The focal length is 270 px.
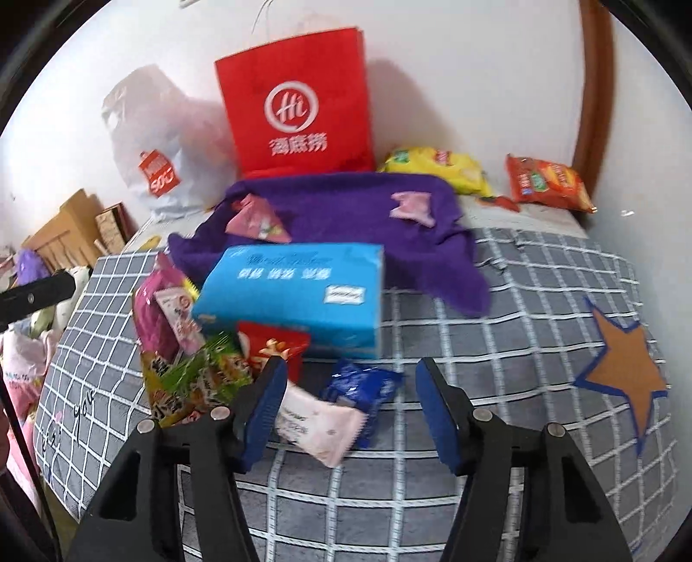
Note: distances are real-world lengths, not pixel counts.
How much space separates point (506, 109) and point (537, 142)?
0.330 feet

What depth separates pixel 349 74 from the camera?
271 mm

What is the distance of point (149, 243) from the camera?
38.9cm

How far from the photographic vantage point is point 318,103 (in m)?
0.313

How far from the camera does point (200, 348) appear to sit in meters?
0.196

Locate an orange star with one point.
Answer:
(623, 372)

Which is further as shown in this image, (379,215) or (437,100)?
(437,100)

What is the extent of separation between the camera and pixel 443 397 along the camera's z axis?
0.079 m

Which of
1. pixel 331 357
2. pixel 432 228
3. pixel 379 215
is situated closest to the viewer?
pixel 331 357

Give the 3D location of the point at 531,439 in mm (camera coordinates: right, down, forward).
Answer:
(54, 43, 57)

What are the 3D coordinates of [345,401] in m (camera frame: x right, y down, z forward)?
(-0.004, 0.076, 0.179)

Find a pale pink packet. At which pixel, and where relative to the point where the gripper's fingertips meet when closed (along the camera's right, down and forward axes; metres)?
[320,428], offset (-0.020, 0.047, 0.020)

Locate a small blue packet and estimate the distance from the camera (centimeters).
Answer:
[359,385], 18.4 centimeters

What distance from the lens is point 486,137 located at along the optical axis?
411 mm

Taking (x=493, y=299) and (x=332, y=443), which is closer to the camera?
(x=332, y=443)

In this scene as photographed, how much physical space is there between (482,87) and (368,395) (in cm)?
53.9

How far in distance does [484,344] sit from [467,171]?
12.25 inches

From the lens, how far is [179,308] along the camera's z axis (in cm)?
20.7

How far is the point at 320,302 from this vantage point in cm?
18.7

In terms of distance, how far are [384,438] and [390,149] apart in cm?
48.2
